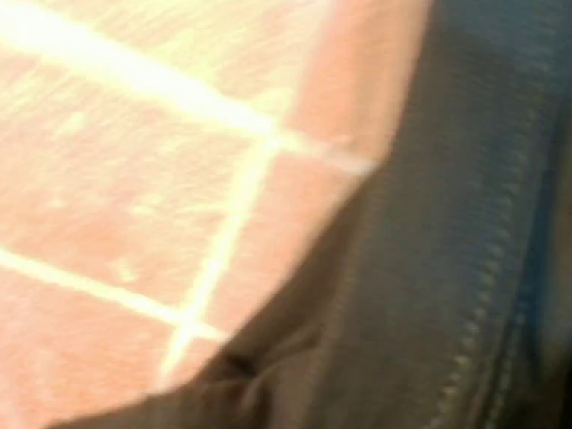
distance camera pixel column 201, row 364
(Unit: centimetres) 12.7 cm
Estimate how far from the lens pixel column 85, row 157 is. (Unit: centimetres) 11.9 cm
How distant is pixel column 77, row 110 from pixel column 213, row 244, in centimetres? 3.2 cm
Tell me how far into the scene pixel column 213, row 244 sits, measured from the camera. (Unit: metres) 0.122 m
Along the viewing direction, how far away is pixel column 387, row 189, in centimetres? 11.1 cm
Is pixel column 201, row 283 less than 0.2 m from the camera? Yes
